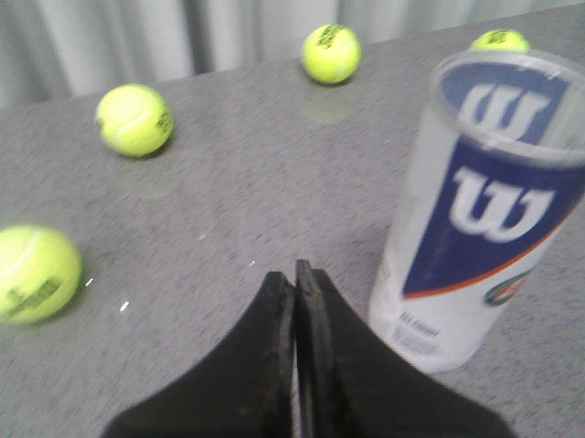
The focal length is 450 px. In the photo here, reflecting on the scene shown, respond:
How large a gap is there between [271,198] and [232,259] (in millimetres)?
75

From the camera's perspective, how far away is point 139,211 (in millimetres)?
398

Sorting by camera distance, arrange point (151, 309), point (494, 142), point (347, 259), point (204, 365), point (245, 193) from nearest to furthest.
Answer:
point (204, 365)
point (494, 142)
point (151, 309)
point (347, 259)
point (245, 193)

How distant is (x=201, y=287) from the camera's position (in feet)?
1.14

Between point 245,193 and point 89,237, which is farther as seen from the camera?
point 245,193

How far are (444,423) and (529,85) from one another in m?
0.19

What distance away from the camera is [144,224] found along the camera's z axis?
0.39 meters

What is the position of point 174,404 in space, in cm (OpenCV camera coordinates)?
(-1.6, 2.7, 6.1)

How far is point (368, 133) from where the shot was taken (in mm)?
484

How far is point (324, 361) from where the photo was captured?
0.07 metres

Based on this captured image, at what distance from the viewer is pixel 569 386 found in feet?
1.00

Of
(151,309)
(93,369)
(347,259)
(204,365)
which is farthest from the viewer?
(347,259)

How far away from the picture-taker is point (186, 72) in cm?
52.8

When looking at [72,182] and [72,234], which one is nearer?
[72,234]

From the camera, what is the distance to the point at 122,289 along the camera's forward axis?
345 millimetres

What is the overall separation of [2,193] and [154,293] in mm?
183

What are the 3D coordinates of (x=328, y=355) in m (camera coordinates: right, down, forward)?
(0.006, 0.026, 0.074)

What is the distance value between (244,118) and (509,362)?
13.41 inches

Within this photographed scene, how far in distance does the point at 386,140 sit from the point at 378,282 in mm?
236

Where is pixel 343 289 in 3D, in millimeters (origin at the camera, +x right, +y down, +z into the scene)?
(39, 69, 350)

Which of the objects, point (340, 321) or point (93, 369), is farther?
point (93, 369)

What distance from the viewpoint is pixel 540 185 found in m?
0.16

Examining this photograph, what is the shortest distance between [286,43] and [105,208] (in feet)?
1.02
